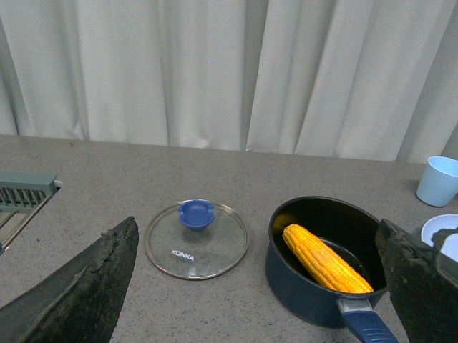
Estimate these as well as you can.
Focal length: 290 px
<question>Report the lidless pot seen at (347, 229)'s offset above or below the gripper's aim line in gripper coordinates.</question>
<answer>The gripper's vertical error to the lidless pot seen at (347, 229), expressed in its own frame, is 0.23 m down.</answer>
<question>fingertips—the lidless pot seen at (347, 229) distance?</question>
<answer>The straight-line distance between the gripper tips and the lidless pot is 0.39 m.</answer>
